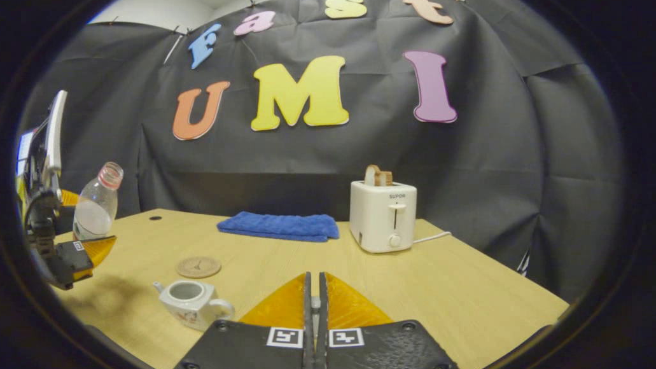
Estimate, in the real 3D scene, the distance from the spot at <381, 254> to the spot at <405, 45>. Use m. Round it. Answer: 0.79 meters.
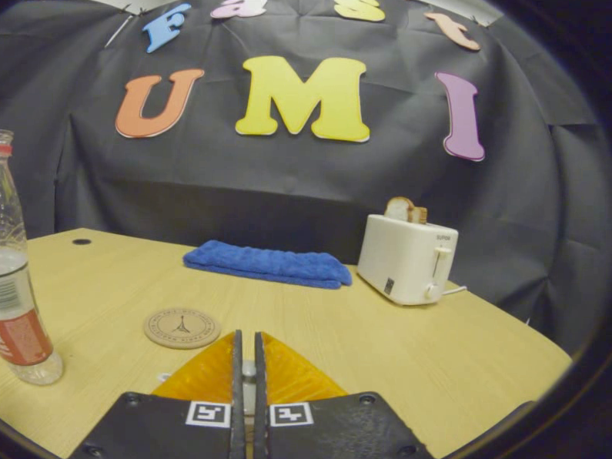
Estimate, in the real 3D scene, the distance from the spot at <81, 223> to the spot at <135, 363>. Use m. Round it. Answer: 0.83 meters.
